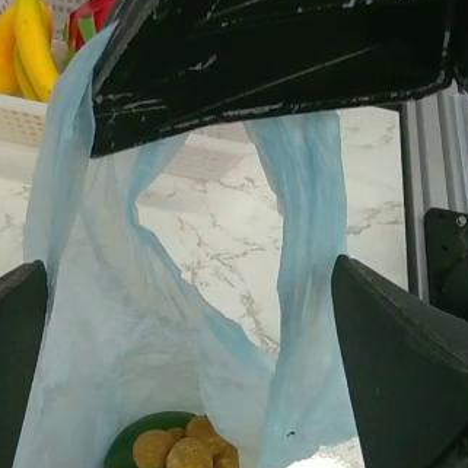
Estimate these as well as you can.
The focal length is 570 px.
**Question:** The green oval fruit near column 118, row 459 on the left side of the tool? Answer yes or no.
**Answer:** Yes

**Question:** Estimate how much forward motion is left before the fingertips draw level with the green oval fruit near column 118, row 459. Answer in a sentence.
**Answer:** The fingertips would draw level with the green oval fruit near column 118, row 459 after a forward move of 1.4 inches.

